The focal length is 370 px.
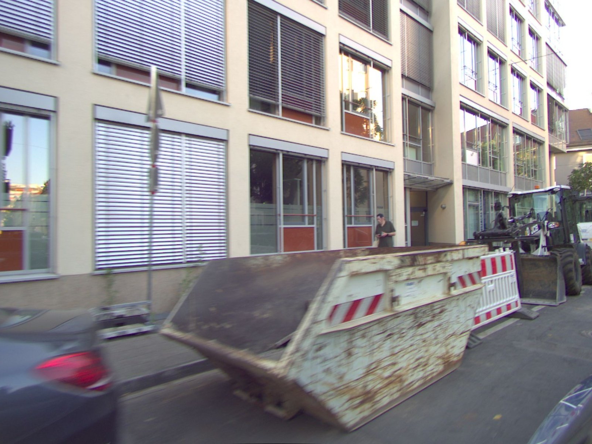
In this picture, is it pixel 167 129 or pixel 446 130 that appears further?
pixel 446 130

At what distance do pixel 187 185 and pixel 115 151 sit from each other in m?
1.41

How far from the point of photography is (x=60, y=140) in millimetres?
5506

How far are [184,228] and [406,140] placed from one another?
1039 cm

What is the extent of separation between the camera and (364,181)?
1291cm

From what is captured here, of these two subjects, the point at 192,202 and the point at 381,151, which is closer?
the point at 192,202

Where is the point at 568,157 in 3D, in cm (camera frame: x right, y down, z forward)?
(3177, -726, 4468)

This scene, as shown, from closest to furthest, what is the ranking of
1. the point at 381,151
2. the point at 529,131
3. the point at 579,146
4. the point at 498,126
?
the point at 381,151
the point at 498,126
the point at 529,131
the point at 579,146

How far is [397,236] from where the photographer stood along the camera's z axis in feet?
39.0

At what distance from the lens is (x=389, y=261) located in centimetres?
556

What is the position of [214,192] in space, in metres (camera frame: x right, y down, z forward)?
(-1.66, -0.59, 7.43)

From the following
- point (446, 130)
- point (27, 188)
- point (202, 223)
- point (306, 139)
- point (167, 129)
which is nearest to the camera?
point (27, 188)

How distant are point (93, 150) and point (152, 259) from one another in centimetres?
204

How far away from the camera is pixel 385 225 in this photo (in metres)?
10.1

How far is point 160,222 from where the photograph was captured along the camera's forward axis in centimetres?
665

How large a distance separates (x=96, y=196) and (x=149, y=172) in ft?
3.28

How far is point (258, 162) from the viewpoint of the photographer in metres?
12.3

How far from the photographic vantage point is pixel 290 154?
901 cm

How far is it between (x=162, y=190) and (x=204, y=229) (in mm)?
1093

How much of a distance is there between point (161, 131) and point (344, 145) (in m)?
5.16

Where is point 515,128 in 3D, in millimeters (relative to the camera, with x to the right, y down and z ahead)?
(11174, -4583, 19346)

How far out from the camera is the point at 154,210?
654 cm

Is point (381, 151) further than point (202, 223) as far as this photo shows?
Yes
